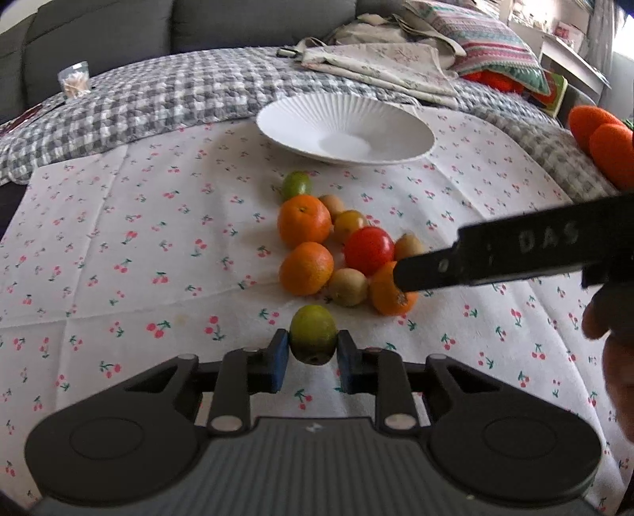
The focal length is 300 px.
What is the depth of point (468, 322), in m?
0.196
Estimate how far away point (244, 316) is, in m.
0.193
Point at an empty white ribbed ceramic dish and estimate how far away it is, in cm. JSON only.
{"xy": [300, 115], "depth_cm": 36.2}
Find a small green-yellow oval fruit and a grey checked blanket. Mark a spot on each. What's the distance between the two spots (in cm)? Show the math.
Small green-yellow oval fruit: pixel (312, 334), depth ≈ 14.2 cm
Grey checked blanket: pixel (178, 95), depth ≈ 36.0 cm
Difference across the image ≈ 35.8 cm
Depth difference = 36.0 − 14.2 = 21.8 cm
Straight-line distance = √(difference across the image² + depth difference²) = √(35.8² + 21.8²) = 41.9 cm
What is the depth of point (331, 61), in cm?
42.0
